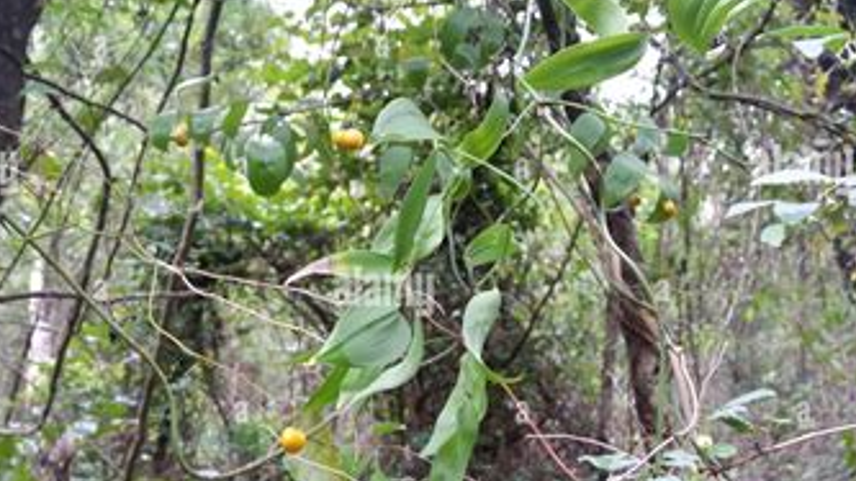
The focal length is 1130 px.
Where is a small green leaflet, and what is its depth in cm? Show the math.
Pixel: (587, 63)
Opposite edges: (528, 83), (643, 45)
Span in pixels = sqrt((643 - 528)^2 + (83 - 45)^2) = 121 px
Physical span: about 7.3 cm
Depth = focal length * physical span / span in pixels = 1130 * 7.3 / 121 = 68.2 cm
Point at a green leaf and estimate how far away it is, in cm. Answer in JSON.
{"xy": [453, 441], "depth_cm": 67.7}
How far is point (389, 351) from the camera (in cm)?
69.6
